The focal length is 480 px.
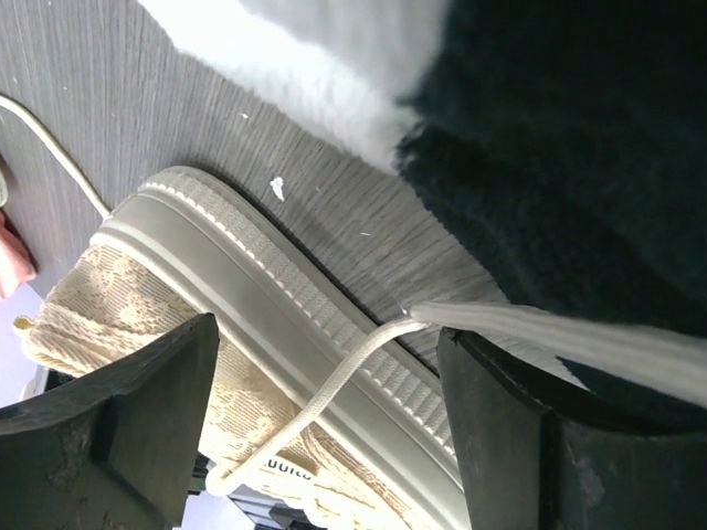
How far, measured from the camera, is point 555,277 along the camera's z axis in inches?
3.96

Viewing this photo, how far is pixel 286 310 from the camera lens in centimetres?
17.4

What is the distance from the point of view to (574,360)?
3.86 inches

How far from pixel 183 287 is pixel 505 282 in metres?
0.10

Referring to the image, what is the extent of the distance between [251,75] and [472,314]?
96 millimetres

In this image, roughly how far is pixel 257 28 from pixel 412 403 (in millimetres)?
133

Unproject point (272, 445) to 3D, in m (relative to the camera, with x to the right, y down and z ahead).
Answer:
(-0.028, 0.062, 0.162)

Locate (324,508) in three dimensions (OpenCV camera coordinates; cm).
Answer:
(-1.2, 9.6, 18.5)

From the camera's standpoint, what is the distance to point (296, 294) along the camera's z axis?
177mm

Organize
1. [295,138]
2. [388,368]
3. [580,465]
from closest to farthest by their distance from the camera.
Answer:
[580,465]
[295,138]
[388,368]

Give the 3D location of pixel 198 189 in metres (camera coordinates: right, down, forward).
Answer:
(-0.058, -0.028, 0.177)

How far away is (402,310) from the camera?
173 millimetres

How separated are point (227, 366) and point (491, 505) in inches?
3.77

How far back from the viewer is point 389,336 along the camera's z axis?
175 millimetres

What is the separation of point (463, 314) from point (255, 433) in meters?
0.08

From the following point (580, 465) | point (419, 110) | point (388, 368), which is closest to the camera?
point (580, 465)

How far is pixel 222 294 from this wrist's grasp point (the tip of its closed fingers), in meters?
0.04

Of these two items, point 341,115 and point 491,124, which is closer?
point 491,124

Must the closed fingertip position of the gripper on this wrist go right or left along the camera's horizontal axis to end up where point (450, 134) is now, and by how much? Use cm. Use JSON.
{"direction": "right", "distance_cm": 3.2}

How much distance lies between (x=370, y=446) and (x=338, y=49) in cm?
12.6

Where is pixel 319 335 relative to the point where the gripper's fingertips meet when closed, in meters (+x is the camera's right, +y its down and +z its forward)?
(-0.004, 0.006, 0.027)

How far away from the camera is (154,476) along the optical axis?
0.321 feet

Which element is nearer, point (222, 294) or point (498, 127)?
point (498, 127)

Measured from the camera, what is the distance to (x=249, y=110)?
6.07 inches

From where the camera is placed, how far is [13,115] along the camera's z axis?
10.92 inches

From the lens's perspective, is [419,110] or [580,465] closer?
[580,465]

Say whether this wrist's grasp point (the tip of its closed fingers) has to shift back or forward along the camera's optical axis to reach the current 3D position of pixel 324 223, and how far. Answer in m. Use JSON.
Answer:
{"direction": "forward", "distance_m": 0.019}
